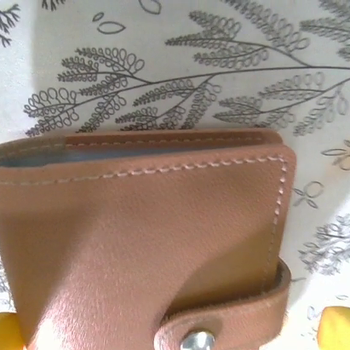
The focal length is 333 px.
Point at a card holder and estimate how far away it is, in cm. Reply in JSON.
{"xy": [135, 256], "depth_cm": 7.9}
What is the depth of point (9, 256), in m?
0.078
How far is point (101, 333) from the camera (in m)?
0.087
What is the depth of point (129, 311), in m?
0.085
